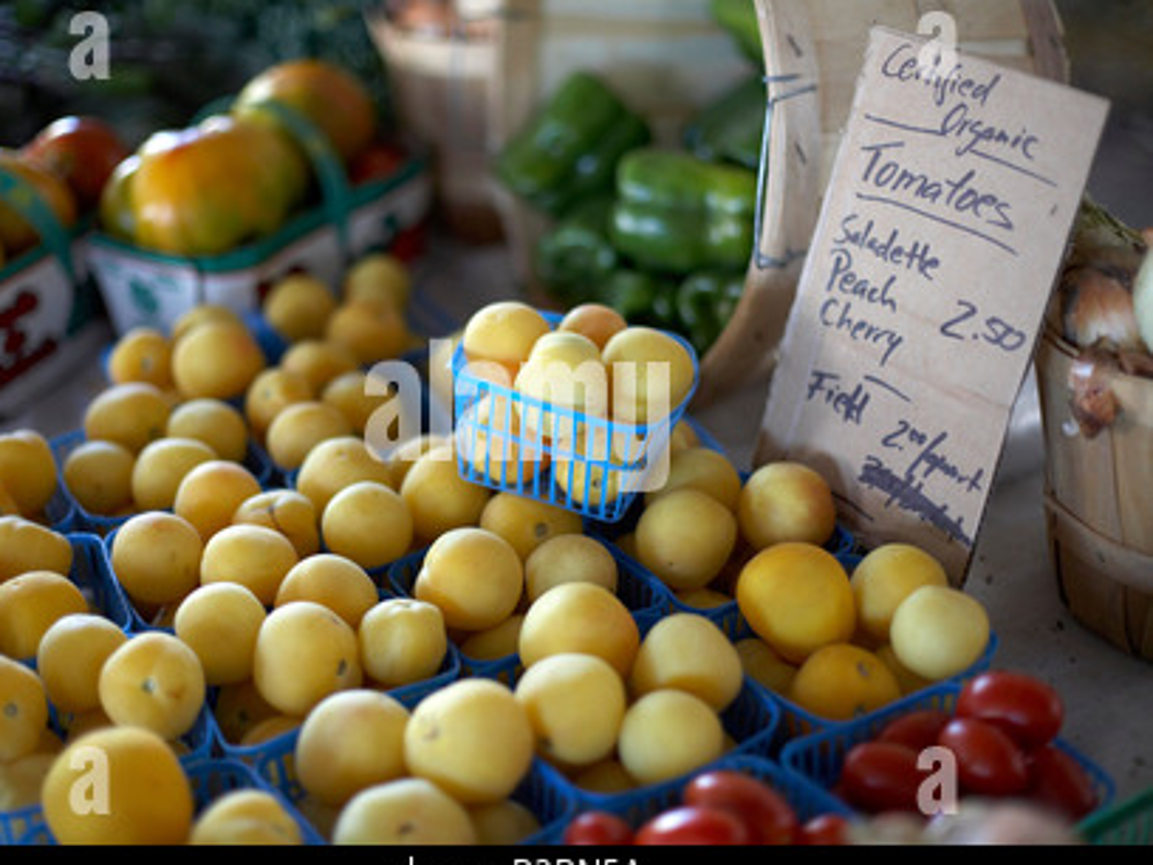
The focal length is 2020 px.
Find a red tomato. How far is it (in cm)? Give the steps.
Pixel: (744, 804)
Edge pixels: (693, 778), (795, 829)
Size in the image = √((795 - 693)² + (829 - 778)²) = 114 px
Real size ≈ 4.3 cm
Distance from the camera = focal length · real size / size in the image = 2020 · 4.3 / 114 = 76.2 cm
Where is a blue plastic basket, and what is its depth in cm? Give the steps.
Pixel: (866, 727)
Edge pixels: (789, 742), (1112, 778)
Size in the image = √((1112 - 789)² + (778 - 742)²) = 325 px
Real size ≈ 13.6 cm
Distance from the camera = focal length · real size / size in the image = 2020 · 13.6 / 325 = 84.5 cm
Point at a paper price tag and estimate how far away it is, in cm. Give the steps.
Pixel: (925, 289)
Edge pixels: (868, 544), (982, 63)
Size in the image = √((982 - 868)² + (544 - 63)²) = 494 px
Real size ≈ 23.2 cm
Distance from the camera = focal length · real size / size in the image = 2020 · 23.2 / 494 = 94.9 cm
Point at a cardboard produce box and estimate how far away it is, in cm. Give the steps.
Pixel: (264, 258)
Edge pixels: (105, 301), (430, 199)
Size in the image = √((430 - 105)² + (301 - 199)²) = 341 px
Real size ≈ 21.7 cm
Distance from the camera = focal length · real size / size in the image = 2020 · 21.7 / 341 = 128.5 cm
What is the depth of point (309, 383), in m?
1.152
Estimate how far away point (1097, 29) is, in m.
1.231
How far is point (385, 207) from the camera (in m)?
1.373
